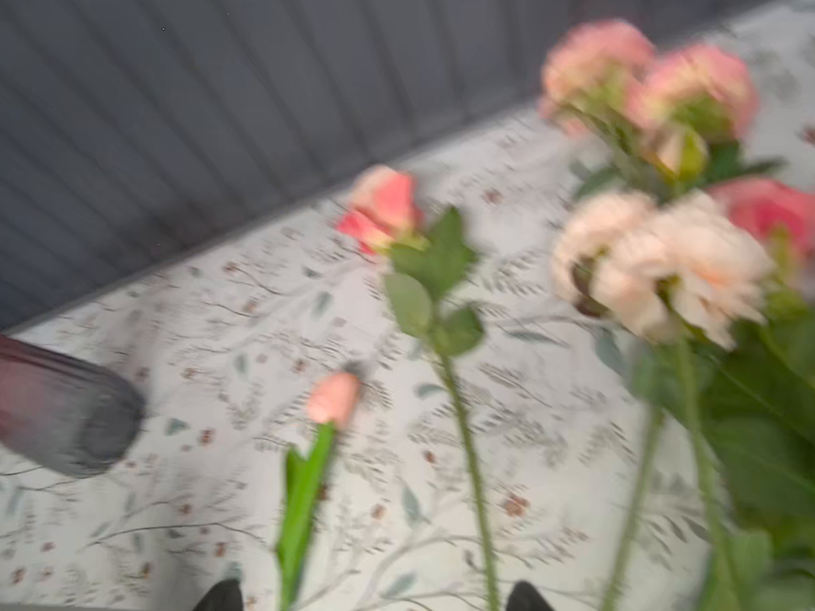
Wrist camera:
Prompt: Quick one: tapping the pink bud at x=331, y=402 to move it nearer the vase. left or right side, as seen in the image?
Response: Right.

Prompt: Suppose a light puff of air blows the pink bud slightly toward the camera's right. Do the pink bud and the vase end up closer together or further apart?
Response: Further apart.

